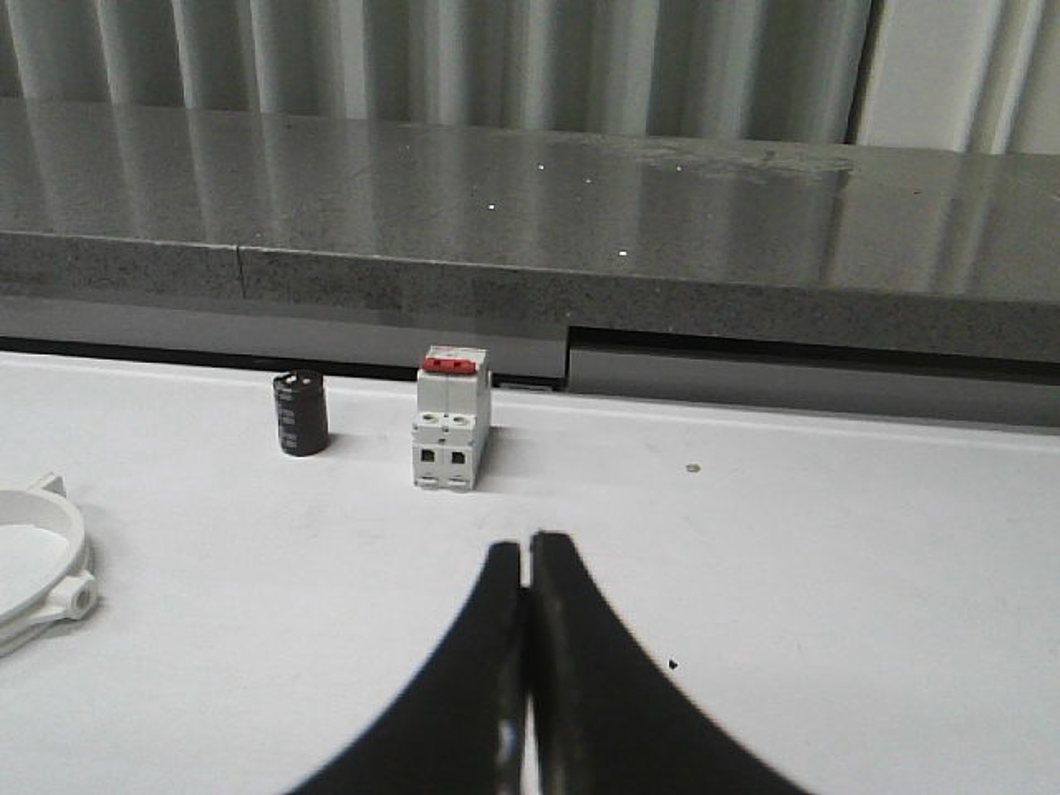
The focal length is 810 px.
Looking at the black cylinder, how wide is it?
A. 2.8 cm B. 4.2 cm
A.
